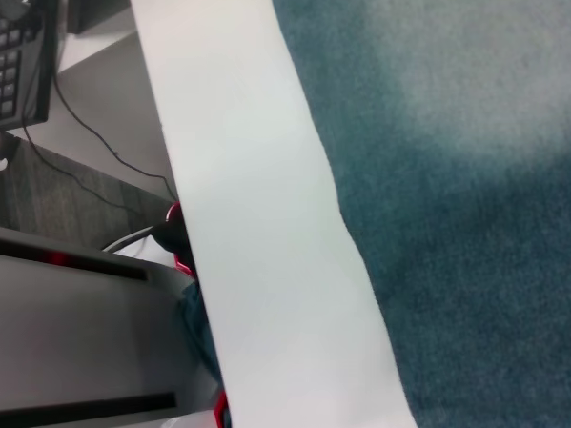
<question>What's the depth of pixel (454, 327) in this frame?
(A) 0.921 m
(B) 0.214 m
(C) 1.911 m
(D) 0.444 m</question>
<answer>B</answer>
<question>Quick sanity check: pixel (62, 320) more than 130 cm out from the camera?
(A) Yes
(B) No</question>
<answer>B</answer>
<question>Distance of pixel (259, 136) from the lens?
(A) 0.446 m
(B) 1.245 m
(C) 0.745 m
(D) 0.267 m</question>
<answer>D</answer>
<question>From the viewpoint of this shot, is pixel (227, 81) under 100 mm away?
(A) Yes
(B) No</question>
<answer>B</answer>
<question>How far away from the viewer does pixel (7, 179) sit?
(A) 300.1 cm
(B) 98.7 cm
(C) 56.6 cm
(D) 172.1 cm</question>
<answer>D</answer>
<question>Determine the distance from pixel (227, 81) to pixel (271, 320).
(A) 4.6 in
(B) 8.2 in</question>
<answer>A</answer>
